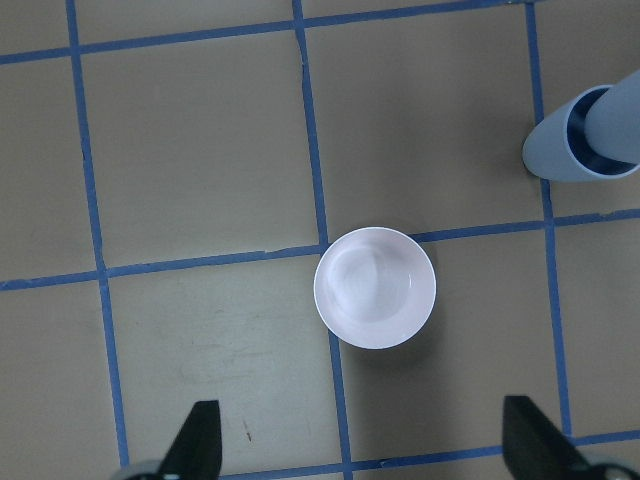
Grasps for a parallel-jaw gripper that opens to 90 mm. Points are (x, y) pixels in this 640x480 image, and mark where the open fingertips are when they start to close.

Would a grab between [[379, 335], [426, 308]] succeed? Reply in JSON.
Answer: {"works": false, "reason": "too_narrow"}

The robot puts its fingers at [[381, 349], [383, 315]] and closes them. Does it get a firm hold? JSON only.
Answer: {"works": true}

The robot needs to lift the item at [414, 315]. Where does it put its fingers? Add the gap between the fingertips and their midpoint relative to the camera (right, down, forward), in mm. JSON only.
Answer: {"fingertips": [[400, 284], [437, 292]], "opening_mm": 40, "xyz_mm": [100, 52, 487]}

